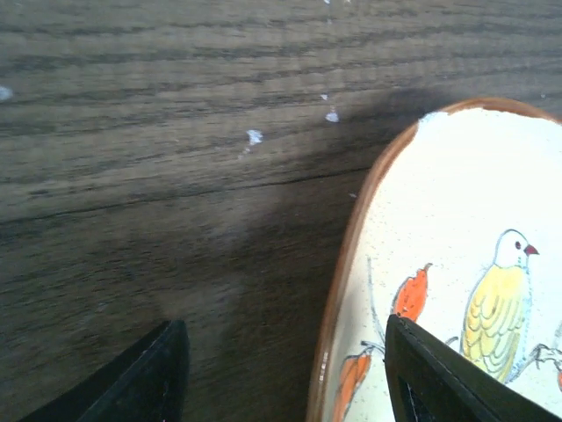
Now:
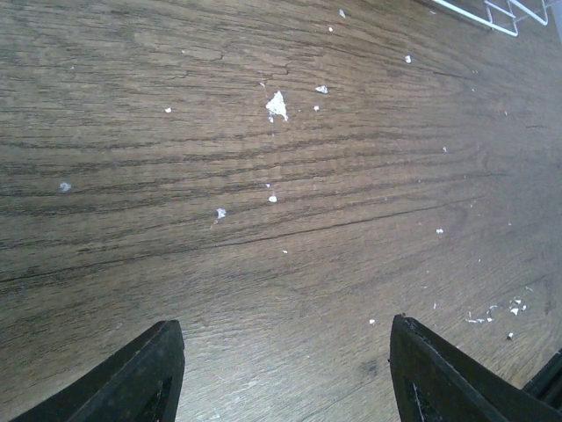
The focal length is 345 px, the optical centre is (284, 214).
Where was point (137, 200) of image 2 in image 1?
[122, 117]
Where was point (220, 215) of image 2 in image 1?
[254, 141]
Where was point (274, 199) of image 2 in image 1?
[334, 117]
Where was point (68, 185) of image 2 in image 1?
[9, 92]
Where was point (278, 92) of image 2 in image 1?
out of view
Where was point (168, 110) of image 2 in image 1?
out of view
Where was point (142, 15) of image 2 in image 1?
out of view
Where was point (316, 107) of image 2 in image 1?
out of view
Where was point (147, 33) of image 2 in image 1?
out of view
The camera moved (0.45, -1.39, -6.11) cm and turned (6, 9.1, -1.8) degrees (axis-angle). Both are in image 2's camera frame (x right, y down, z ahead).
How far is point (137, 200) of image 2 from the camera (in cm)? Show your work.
Match in image 1: (122, 117)
Lens distortion: small
Without the rotation = (122, 117) rotated by (-6, -9.1, 1.8) degrees = (57, 142)
Parallax in x = 57 − 137 = -80 px
Pixels from centre = 57 − 284 = -227 px
Depth = (focal length × move right − pixels from centre × move ahead) ÷ parallax = (345 × 0.45 − (-227) × (-6.11)) ÷ (-80) = (155.25 − 1386.97) ÷ (-80) = -1231.72 ÷ (-80) = 15.4 cm
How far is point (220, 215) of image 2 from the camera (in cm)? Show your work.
Match in image 1: (254, 141)
Lens distortion: small
Without the rotation = (254, 141) rotated by (-6, -9.1, 1.8) degrees = (200, 175)
Parallax in y = 175 − 215 = -40 px
Pixels from centre = 175 − 214 = -39 px
Depth = (focal length × move down − pixels from centre × move ahead) ÷ parallax = (345 × (-1.39) − (-39) × (-6.11)) ÷ (-40) = (-479.55 − 238.29) ÷ (-40) = -717.84 ÷ (-40) = 17.9 cm
